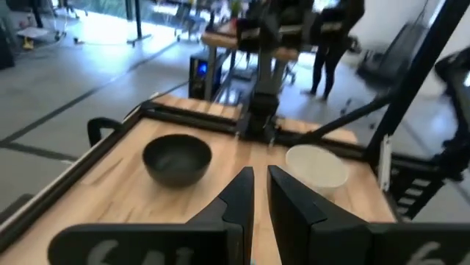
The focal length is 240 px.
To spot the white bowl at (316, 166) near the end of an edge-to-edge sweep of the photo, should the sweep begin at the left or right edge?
left
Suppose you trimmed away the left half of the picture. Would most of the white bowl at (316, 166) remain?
yes
